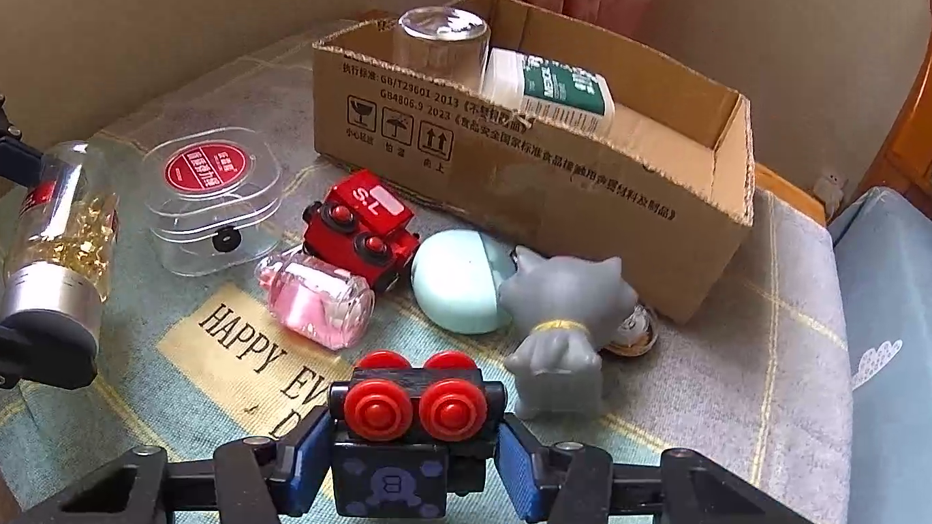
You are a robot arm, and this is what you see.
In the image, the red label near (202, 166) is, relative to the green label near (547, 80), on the left.
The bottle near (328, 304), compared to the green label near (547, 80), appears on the left side in the image.
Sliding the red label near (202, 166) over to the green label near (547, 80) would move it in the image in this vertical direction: up.
